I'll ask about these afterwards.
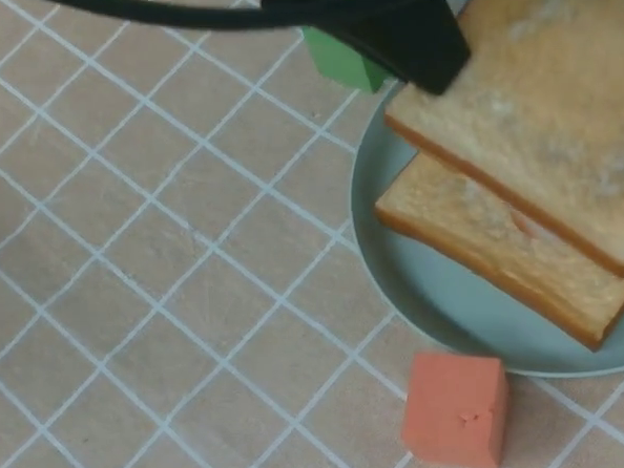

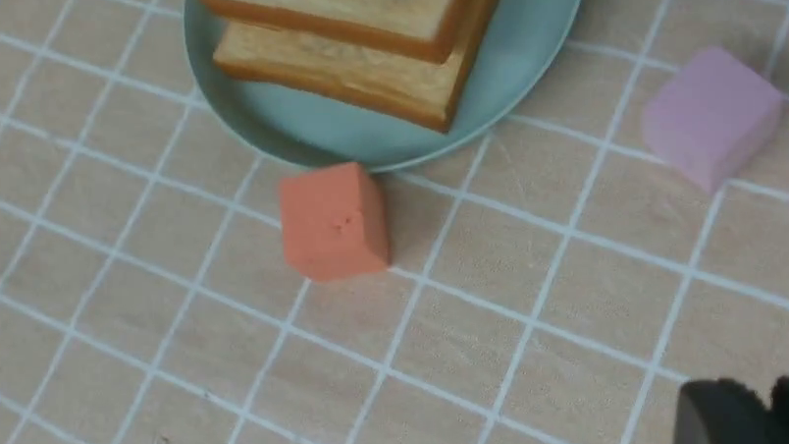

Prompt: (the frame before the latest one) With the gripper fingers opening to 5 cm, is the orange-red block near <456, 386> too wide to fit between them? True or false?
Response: false

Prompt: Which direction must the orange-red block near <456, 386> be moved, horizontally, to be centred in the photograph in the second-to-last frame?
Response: left

